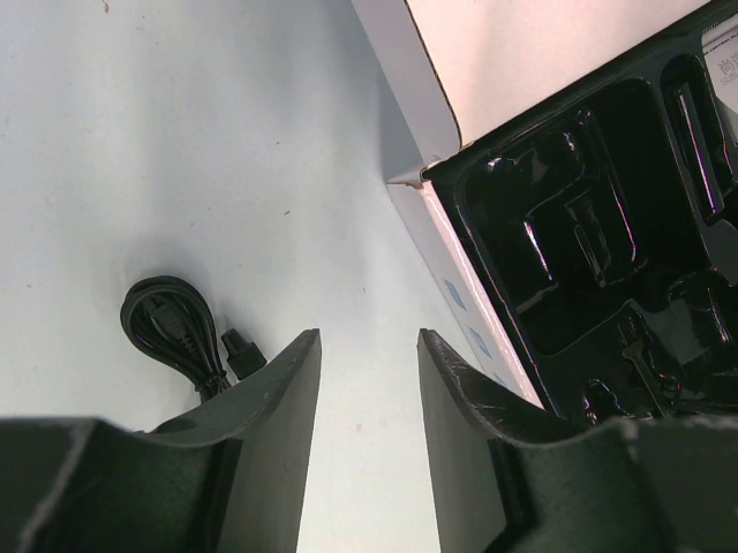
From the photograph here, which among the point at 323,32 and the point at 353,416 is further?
the point at 353,416

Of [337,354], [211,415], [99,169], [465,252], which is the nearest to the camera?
[211,415]

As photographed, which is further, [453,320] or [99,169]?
[453,320]

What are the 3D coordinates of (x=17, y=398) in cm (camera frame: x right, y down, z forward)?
(-16.7, 5.5, 21.0)

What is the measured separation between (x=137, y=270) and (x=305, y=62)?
0.13 meters

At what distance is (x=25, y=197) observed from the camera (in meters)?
0.20

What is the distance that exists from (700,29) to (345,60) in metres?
0.16

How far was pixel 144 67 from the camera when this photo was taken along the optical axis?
197 millimetres

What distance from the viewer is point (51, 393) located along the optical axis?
213mm

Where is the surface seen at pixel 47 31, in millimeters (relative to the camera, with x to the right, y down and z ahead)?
(-137, -105, 188)

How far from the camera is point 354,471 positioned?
0.833 feet

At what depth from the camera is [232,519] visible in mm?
63

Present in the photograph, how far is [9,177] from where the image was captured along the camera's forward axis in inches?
7.65

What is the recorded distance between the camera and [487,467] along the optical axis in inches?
2.26

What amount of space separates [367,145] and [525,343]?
0.12m

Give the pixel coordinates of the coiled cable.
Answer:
(171, 326)

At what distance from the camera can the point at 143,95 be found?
0.20 metres

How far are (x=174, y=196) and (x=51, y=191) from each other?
0.170 feet
